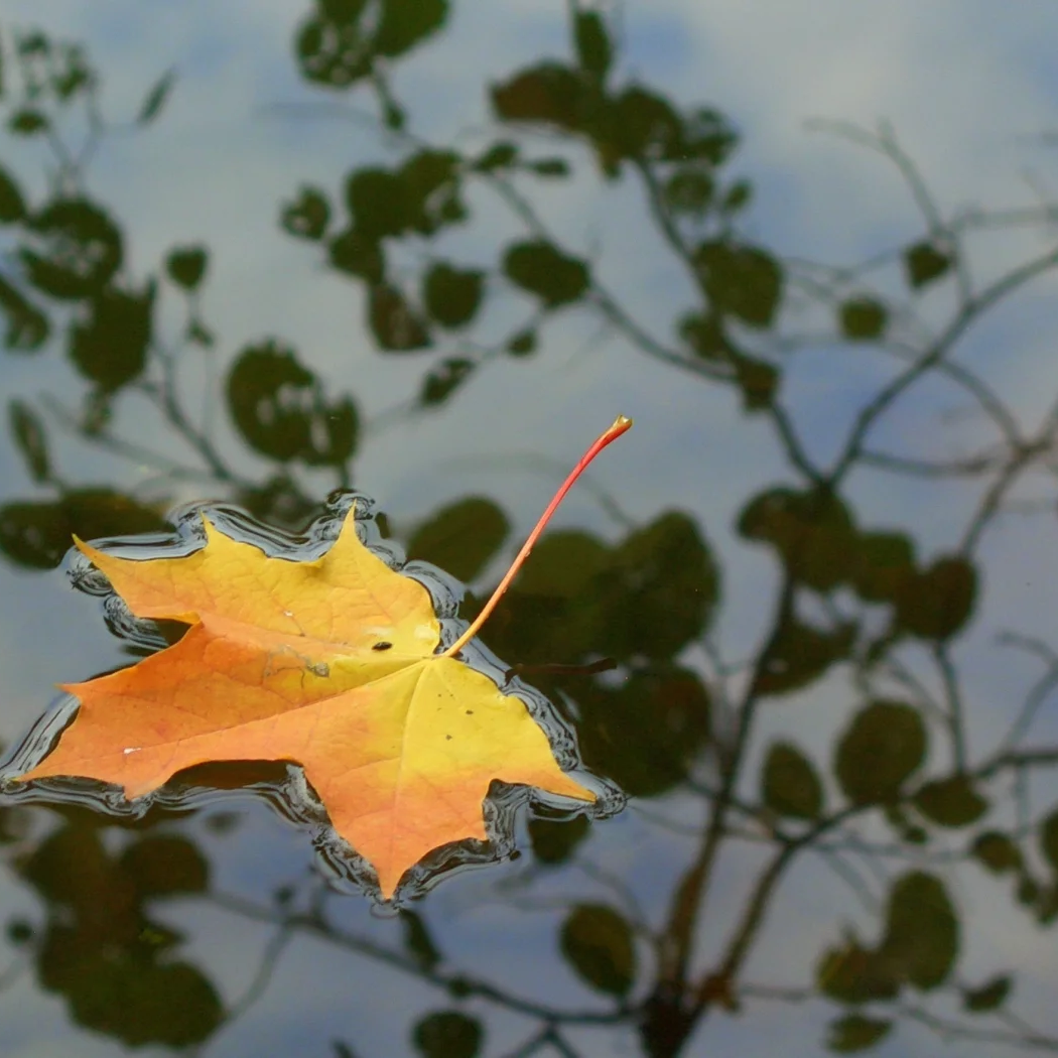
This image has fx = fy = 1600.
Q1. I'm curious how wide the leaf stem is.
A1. 0.2 centimetres

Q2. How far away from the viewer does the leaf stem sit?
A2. 34.8 centimetres

